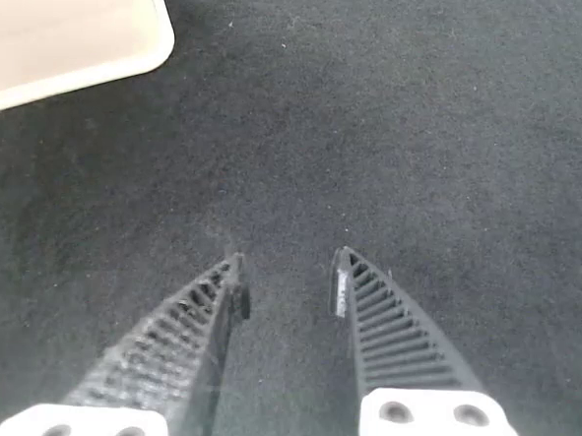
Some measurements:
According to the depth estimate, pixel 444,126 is 20.0cm from the camera.
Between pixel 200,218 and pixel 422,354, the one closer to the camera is pixel 422,354.
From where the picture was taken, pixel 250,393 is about 16.3cm away.
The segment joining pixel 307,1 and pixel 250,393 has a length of 18.5cm.
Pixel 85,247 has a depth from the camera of 18.2cm.
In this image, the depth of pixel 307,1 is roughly 22.5cm.
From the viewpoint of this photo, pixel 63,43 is 18.7cm away.
